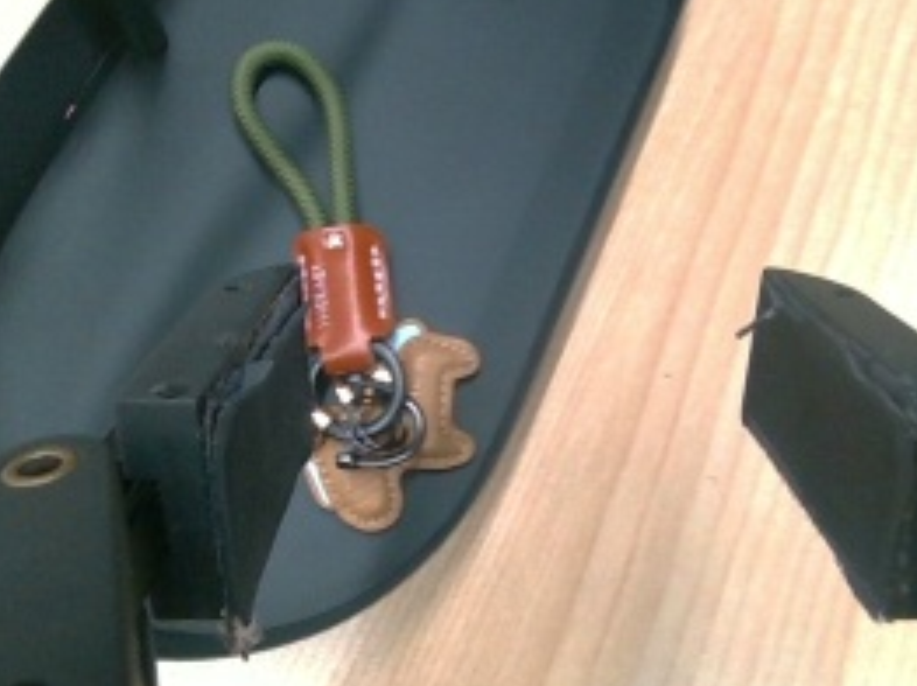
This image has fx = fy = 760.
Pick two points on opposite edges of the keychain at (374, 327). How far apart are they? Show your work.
Actual size ≈ 12.3 cm
Endpoints: (323, 67), (403, 472)
Apparent size = √((403 - 323)² + (472 - 67)²) = 413 px
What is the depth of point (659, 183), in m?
0.234
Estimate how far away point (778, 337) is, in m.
0.101
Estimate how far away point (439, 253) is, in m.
0.222
